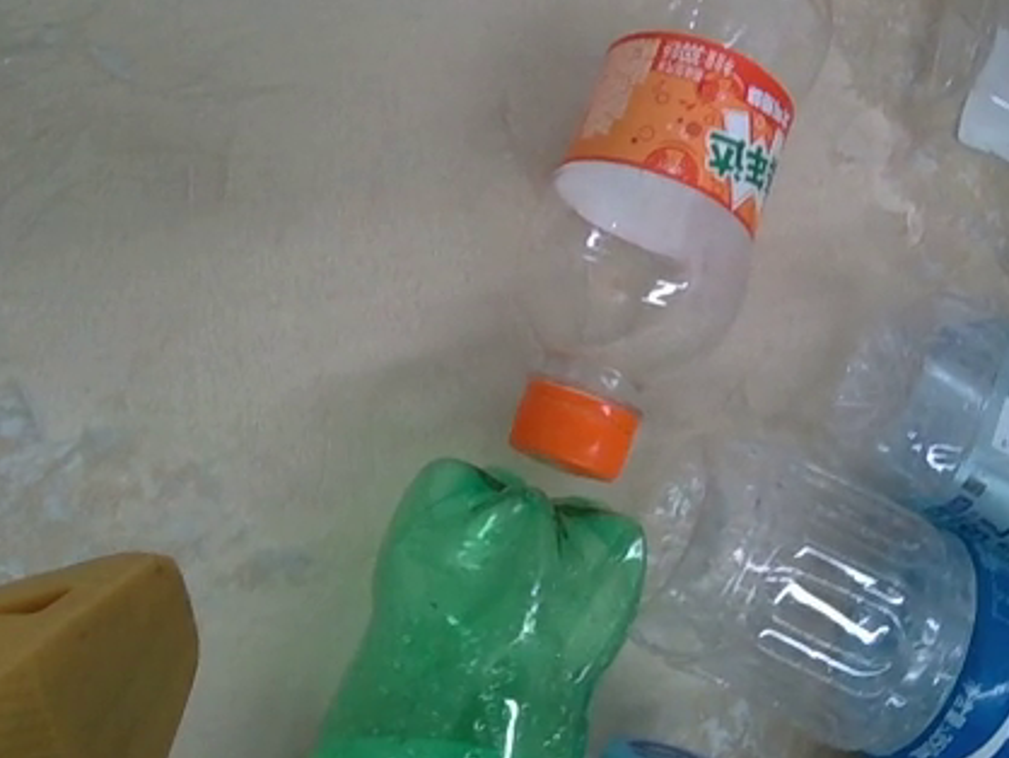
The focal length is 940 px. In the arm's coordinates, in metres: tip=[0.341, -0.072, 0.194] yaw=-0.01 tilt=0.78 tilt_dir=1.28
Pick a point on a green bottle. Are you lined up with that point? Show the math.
Green bottle: at (467, 681)
Spot straight below the gripper: (494, 548)
Gap right in the image ≈ -0.004 m
Gap up in the image ≈ -0.027 m
Image right, in the arm's axes = (cos(yaw), sin(yaw)) = (cos(-0.01), sin(-0.01)) = (1.000, -0.010)
Image up, in the arm's axes = (-sin(yaw), cos(yaw)) = (0.010, 1.000)
Move = gap right * image right + gap up * image up = -0.004 * (1.000, -0.010) + (-0.027) * (0.010, 1.000) = (-0.004, -0.027) m
Target = tip + move = (0.341, -0.072) + (-0.004, -0.027) = (0.337, -0.099) m
Distance to move = sqrt((-0.004)^2 + (-0.027)^2) = 0.027 m
Lined up (within 0.02 m)? 0.027 >= 0.02, so no
